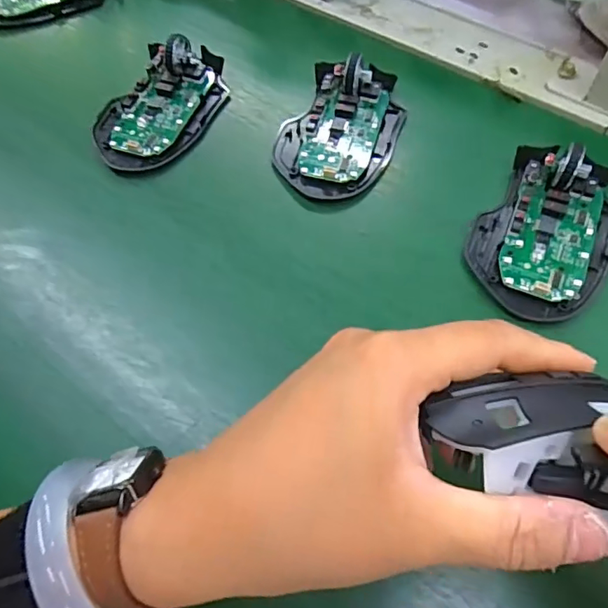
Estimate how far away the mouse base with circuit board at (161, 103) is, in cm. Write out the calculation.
Edge pixels: (205, 46), (116, 172)
Real size ≈ 10.4 cm
Size in pixels = sqrt((205 - 116)^2 + (172 - 46)^2) = 154 px
Focal length ≈ 510 px
Depth = focal length * real size / size in pixels = 510 * 10.4 / 154 = 34.4 cm
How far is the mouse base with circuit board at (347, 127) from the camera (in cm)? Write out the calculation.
Edge pixels: (378, 68), (304, 198)
Real size ≈ 9.5 cm
Size in pixels = sqrt((378 - 304)^2 + (198 - 68)^2) = 150 px
Depth = focal length * real size / size in pixels = 510 * 9.5 / 150 = 32.3 cm
